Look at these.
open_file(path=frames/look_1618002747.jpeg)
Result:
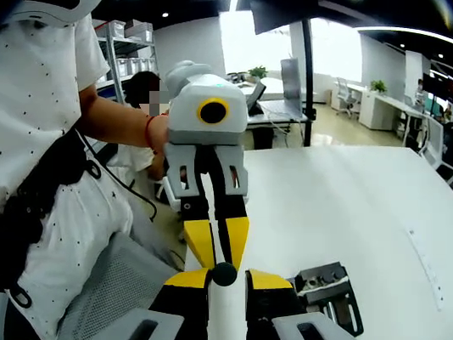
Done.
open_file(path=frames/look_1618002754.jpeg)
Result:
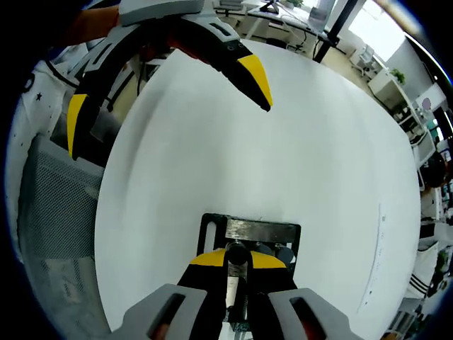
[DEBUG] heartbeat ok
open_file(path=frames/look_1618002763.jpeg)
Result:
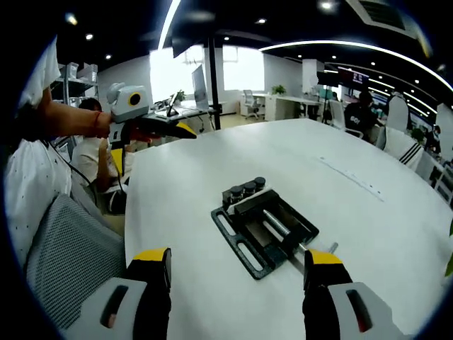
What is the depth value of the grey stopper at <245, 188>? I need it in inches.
From the viewpoint of this photo, the grey stopper at <245, 188> is 10 in away.
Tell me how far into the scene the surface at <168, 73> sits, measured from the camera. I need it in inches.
Looking through the camera, the surface at <168, 73> is about 120 in away.
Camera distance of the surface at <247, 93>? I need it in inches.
The camera depth at the surface at <247, 93> is 159 in.
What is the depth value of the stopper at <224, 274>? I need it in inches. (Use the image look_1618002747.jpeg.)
Along the camera's viewing axis, the stopper at <224, 274> is 4 in out.
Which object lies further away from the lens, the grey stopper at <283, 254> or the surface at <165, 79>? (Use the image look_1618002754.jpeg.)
Of the two, the grey stopper at <283, 254> and the surface at <165, 79>, the farther is the surface at <165, 79>.
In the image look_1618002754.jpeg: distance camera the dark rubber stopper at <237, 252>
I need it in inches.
The dark rubber stopper at <237, 252> has a depth from the camera of 4 in.
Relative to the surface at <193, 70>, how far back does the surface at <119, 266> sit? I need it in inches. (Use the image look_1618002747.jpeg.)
The camera's distance to the surface at <119, 266> is greater than its distance to the surface at <193, 70> by 2 in.
